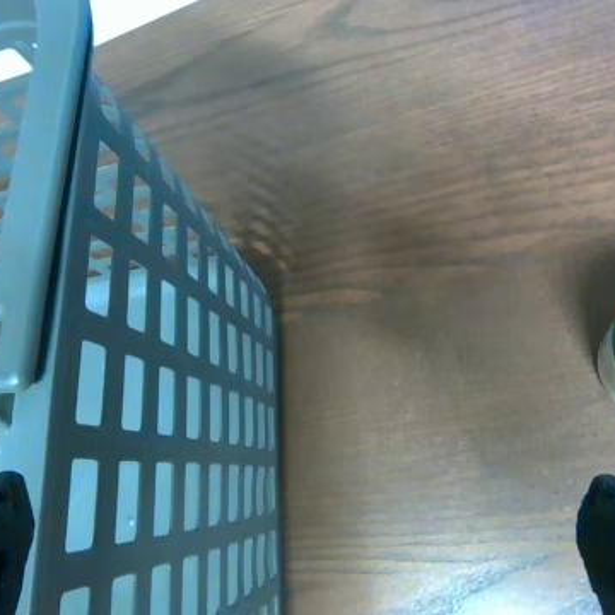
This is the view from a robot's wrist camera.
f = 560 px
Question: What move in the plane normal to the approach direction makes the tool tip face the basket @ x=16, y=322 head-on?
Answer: left by 0.067 m; up by 0.013 m

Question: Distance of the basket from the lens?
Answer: 0.128 m

